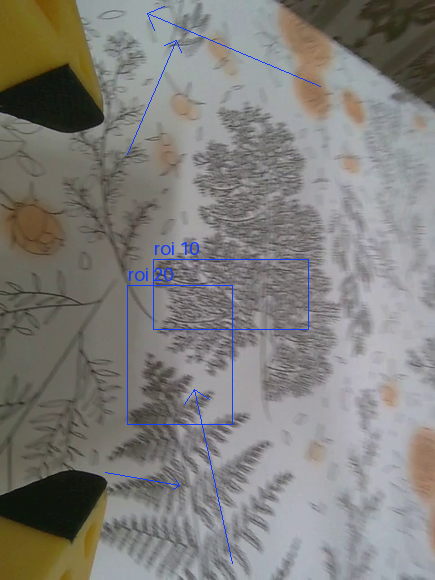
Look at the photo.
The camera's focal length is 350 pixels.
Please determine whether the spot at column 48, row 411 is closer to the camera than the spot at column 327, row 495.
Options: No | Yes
Yes
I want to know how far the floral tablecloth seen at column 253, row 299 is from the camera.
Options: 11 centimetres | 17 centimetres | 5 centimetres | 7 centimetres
17 centimetres
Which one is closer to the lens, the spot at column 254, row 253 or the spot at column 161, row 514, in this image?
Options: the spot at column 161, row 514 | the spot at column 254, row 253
the spot at column 161, row 514
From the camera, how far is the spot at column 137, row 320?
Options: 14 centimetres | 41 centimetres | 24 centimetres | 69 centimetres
14 centimetres
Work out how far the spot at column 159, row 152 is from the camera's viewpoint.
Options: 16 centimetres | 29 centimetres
16 centimetres
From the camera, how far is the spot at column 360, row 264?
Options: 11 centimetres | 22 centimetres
22 centimetres
